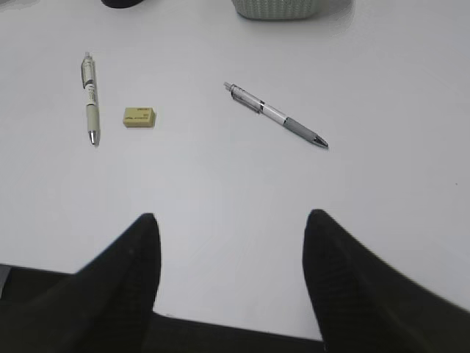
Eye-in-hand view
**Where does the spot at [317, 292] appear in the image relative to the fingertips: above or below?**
Below.

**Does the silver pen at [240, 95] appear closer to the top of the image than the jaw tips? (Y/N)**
Y.

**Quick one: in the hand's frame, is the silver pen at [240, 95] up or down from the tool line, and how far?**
Down by 3.0 centimeters.

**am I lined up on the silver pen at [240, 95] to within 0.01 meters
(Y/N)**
N.

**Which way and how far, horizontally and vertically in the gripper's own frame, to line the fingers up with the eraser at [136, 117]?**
Left by 10.6 centimeters, down by 5.2 centimeters.

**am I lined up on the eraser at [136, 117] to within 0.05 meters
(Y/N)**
N.

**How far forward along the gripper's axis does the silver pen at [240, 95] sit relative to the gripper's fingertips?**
32.1 centimeters.

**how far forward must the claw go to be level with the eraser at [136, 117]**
30.6 centimeters.

